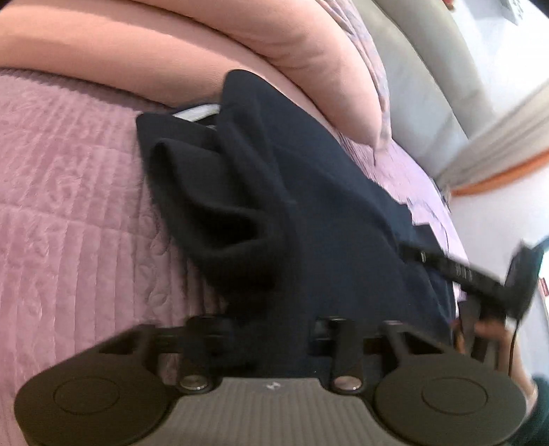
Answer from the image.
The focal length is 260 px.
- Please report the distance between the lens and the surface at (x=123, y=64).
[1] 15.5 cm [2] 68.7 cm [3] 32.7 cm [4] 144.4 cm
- [1] 15.5 cm
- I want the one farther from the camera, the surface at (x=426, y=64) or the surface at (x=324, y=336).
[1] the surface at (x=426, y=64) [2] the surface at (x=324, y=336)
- [1] the surface at (x=426, y=64)
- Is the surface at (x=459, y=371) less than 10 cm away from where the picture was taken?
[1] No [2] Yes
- [2] Yes
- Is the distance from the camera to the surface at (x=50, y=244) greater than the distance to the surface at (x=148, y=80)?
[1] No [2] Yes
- [1] No
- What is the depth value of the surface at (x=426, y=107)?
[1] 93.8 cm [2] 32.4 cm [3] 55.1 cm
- [1] 93.8 cm
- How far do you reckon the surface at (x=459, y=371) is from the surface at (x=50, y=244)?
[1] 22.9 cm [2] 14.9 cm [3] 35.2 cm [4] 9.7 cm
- [2] 14.9 cm
